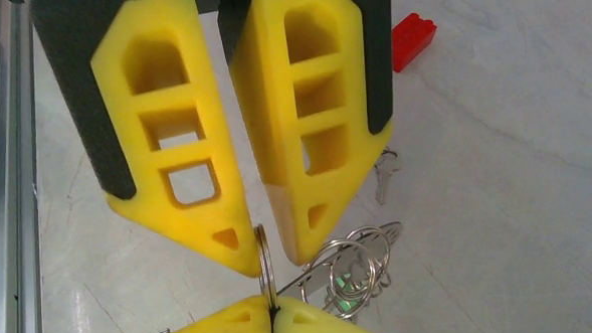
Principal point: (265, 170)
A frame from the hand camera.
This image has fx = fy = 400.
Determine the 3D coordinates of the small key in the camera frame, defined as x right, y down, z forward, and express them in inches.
[3.6, 0.2, 12.3]
